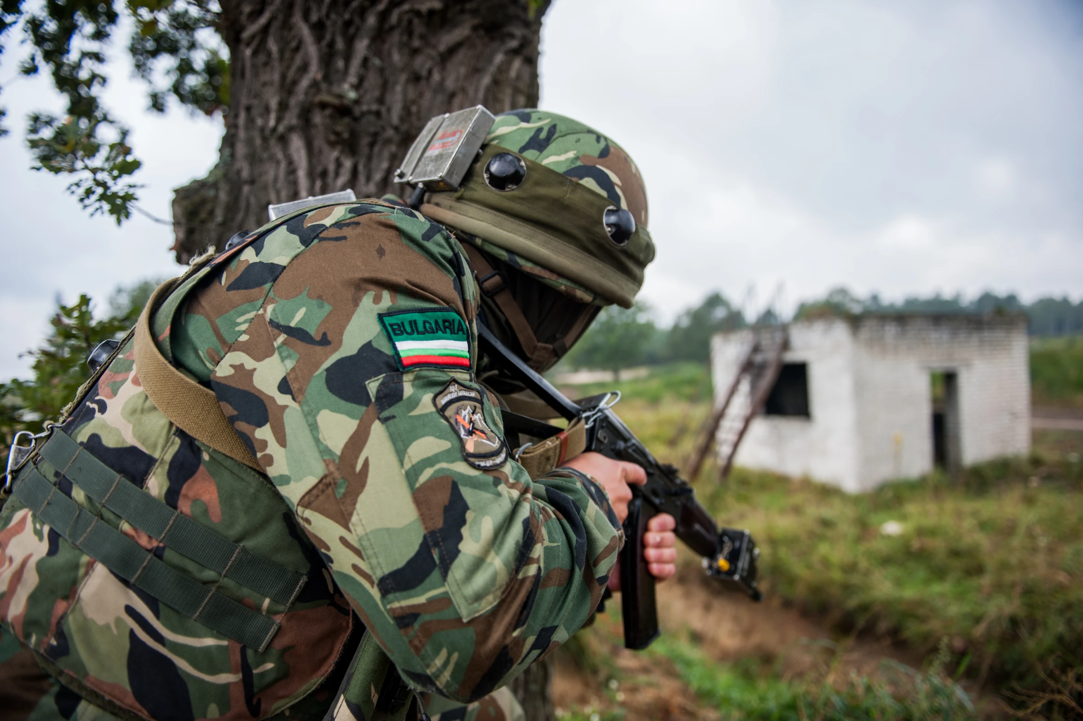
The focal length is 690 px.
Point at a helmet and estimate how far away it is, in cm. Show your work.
Pixel: (554, 207)
Opposite edges: (477, 159), (645, 263)
Size in the image = √((645 − 477)² + (263 − 159)²) = 198 px
Actual size ≈ 20.8 cm
Depth = focal length × actual size / size in the image = 690 × 20.8 / 198 = 72.5 cm
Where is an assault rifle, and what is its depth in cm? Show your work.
Pixel: (643, 503)
Opposite edges: (481, 325), (754, 598)
Size in the image = √((754 − 481)² + (598 − 325)²) = 386 px
Actual size ≈ 47.1 cm
Depth = focal length × actual size / size in the image = 690 × 47.1 / 386 = 84.2 cm
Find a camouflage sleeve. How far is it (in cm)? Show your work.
Pixel: (396, 446)
Opposite edges: (267, 238), (535, 658)
Size in the image = √((535 − 267)² + (658 − 238)²) = 498 px
Actual size ≈ 34.7 cm
Depth = focal length × actual size / size in the image = 690 × 34.7 / 498 = 48.1 cm
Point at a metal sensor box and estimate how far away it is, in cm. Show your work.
Pixel: (445, 149)
Opposite edges: (409, 183), (488, 111)
Size in the image = √((488 − 409)² + (183 − 111)²) = 107 px
Actual size ≈ 11.2 cm
Depth = focal length × actual size / size in the image = 690 × 11.2 / 107 = 72.2 cm
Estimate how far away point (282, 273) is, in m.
0.505
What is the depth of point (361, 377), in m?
0.471
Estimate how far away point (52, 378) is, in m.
0.876
